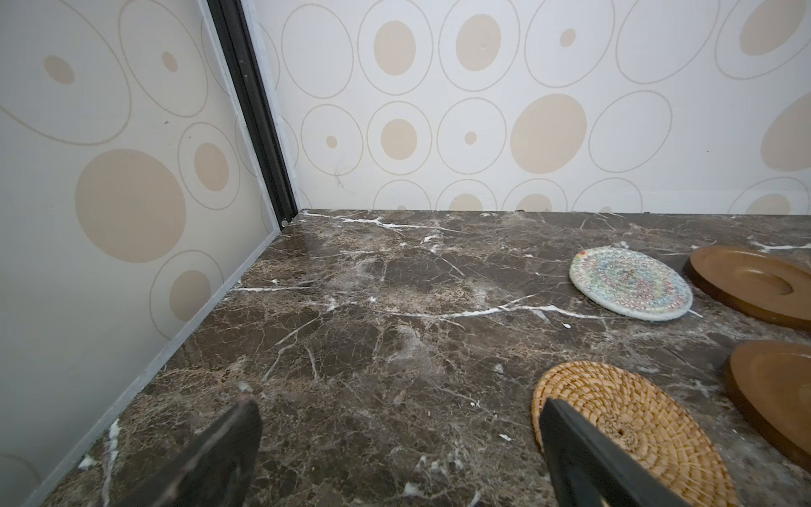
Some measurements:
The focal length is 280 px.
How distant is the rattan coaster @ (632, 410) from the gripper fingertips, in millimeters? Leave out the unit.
193
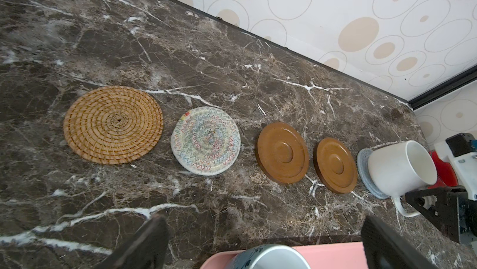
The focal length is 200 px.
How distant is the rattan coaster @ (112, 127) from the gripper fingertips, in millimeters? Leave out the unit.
259
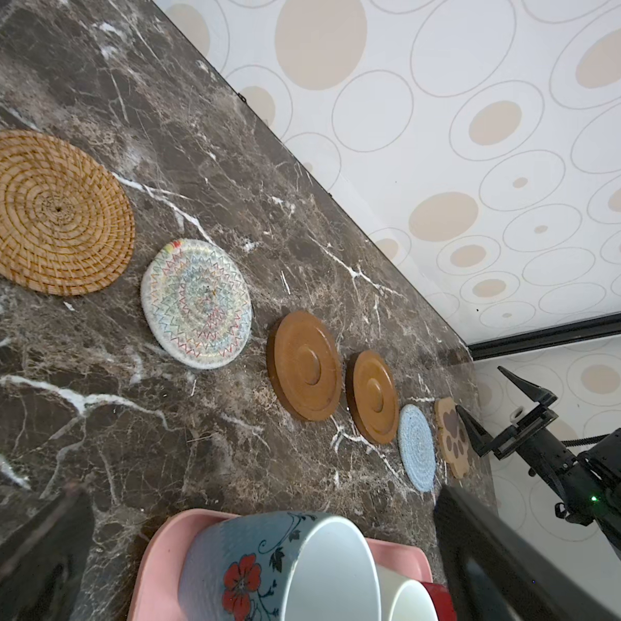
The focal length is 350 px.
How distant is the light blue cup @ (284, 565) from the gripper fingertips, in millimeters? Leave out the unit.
91
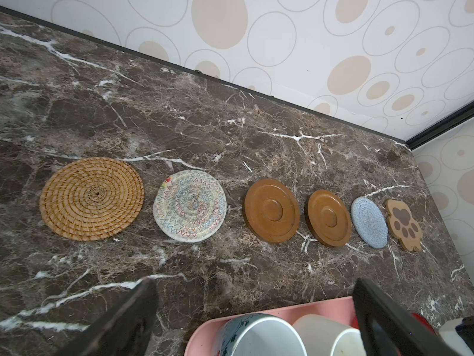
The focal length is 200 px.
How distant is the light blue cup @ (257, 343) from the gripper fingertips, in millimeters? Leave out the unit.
190
